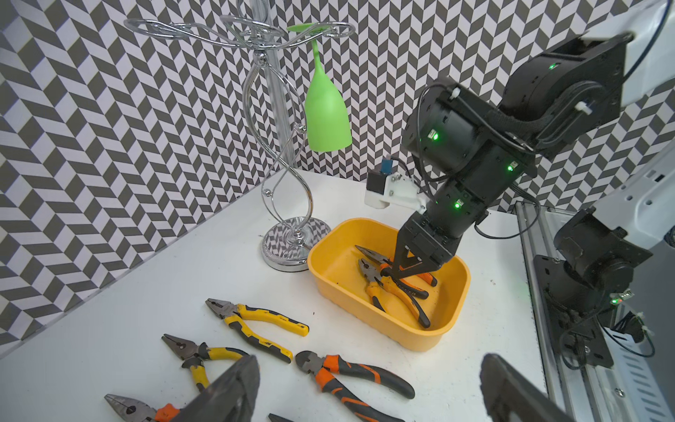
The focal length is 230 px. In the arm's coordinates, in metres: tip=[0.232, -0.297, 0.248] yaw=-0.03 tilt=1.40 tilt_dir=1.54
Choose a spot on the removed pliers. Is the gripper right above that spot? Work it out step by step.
Removed pliers: pixel (315, 365)
Going straight down, the gripper lands: below the image
Gap right in the image ≈ -0.060 m
Gap up in the image ≈ 0.099 m
Image right, in the arm's axes = (cos(yaw), sin(yaw)) = (cos(-0.03), sin(-0.03)) = (1.000, -0.030)
Image up, in the arm's axes = (-sin(yaw), cos(yaw)) = (0.030, 1.000)
Move = gap right × image right + gap up × image up = -0.060 × (1.000, -0.030) + 0.099 × (0.030, 1.000) = (-0.057, 0.101) m
New position = tip + move = (0.232, -0.297) + (-0.057, 0.101) = (0.175, -0.196) m
Length of the move = √((-0.057)² + 0.101²) = 0.116 m
Lined up (within 0.02 m)? 0.116 ≥ 0.02, so no
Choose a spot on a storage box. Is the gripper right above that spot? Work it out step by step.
Storage box: pixel (334, 258)
Going straight down, the gripper lands: below the image
Gap right in the image ≈ -0.049 m
Gap up in the image ≈ 0.285 m
Image right, in the arm's axes = (cos(yaw), sin(yaw)) = (cos(-0.03), sin(-0.03)) = (1.000, -0.030)
Image up, in the arm's axes = (-sin(yaw), cos(yaw)) = (0.030, 1.000)
Move = gap right × image right + gap up × image up = -0.049 × (1.000, -0.030) + 0.285 × (0.030, 1.000) = (-0.040, 0.286) m
New position = tip + move = (0.232, -0.297) + (-0.040, 0.286) = (0.192, -0.011) m
Length of the move = √((-0.040)² + 0.286²) = 0.289 m
Lined up (within 0.02 m)? 0.289 ≥ 0.02, so no
